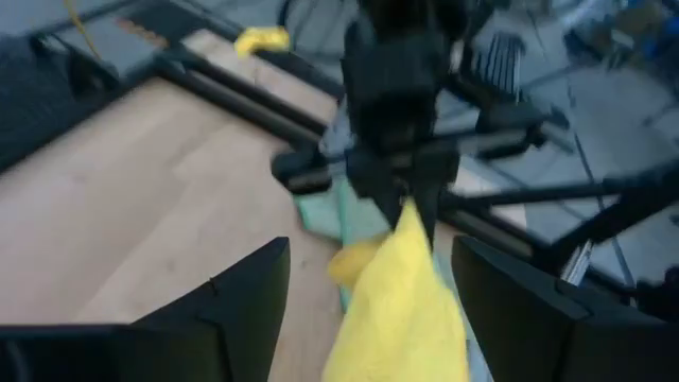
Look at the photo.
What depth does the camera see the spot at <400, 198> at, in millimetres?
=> 233 mm
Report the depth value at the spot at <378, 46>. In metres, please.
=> 0.195 m
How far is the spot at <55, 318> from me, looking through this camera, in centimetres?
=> 30.7 cm
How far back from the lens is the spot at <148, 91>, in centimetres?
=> 51.6 cm
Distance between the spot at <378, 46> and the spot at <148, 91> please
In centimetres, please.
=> 45.5 cm
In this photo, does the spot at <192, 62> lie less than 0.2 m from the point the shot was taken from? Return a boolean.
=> False
